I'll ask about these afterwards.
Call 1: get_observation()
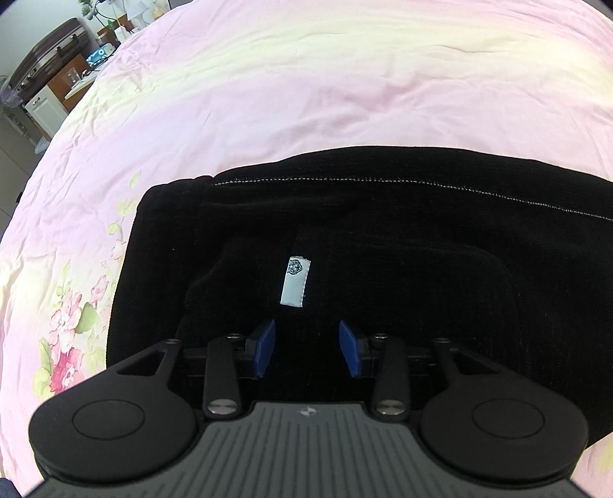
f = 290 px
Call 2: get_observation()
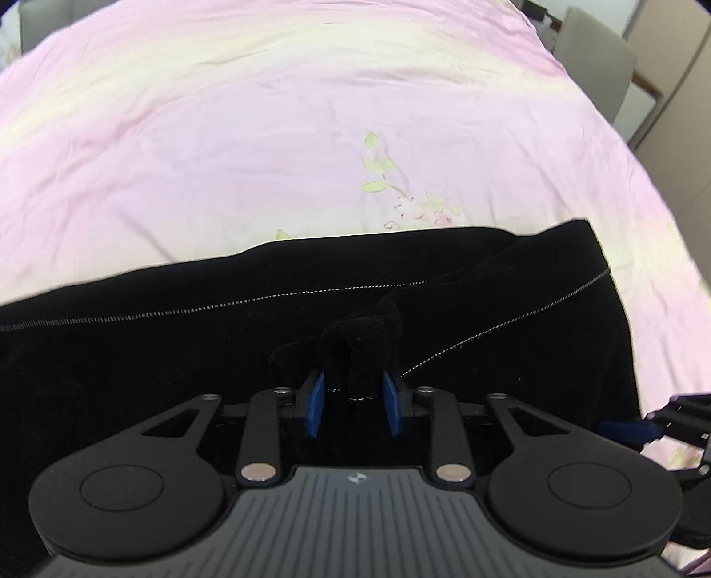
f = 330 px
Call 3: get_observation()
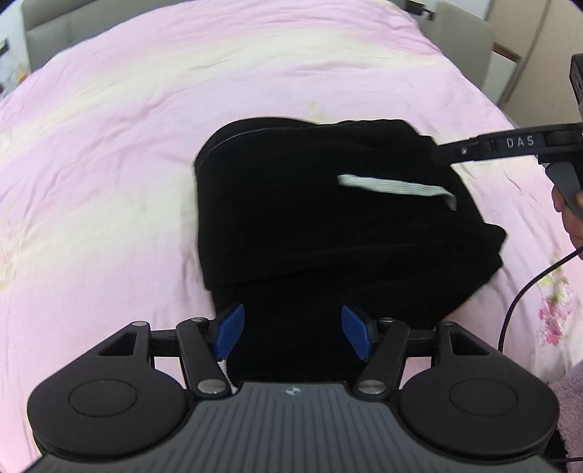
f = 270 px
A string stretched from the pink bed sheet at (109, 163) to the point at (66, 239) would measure 13.7 cm.
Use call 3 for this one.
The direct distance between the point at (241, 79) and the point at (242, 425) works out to 53.5 cm.
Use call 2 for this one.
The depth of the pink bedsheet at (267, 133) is 30.2 cm.
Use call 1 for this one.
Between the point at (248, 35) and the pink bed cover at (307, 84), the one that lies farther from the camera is the point at (248, 35).
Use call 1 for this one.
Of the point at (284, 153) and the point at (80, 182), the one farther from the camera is the point at (80, 182).
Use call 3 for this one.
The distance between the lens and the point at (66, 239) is 25.9 cm.
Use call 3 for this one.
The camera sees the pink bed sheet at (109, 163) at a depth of 32.9 cm.
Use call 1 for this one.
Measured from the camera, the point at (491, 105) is 24.0 cm away.
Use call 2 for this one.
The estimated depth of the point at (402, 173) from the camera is 29.7 cm.
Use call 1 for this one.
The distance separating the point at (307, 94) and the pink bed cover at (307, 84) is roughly 2.2 cm.
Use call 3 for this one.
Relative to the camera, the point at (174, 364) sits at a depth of 19.8 cm.
